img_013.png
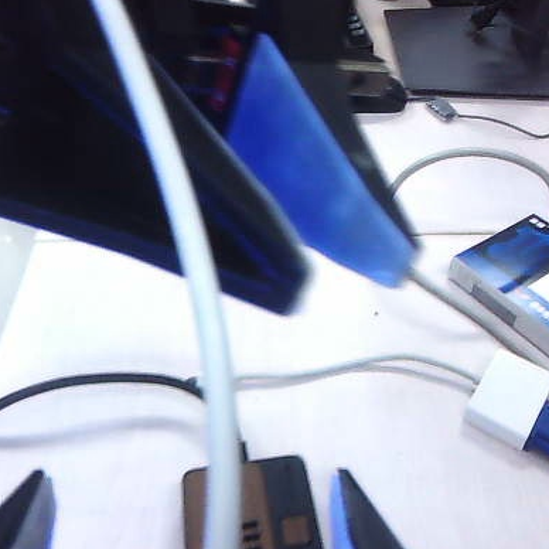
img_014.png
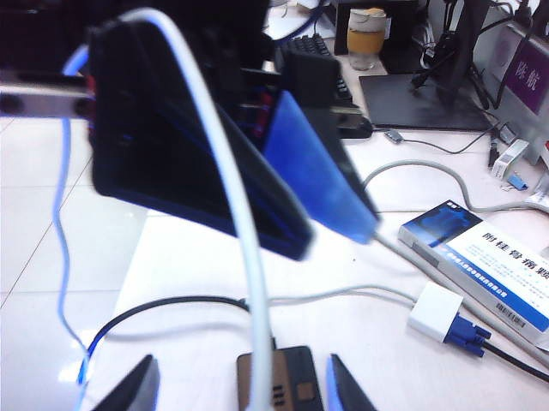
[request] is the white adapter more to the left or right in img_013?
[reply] right
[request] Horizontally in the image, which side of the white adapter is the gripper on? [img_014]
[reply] left
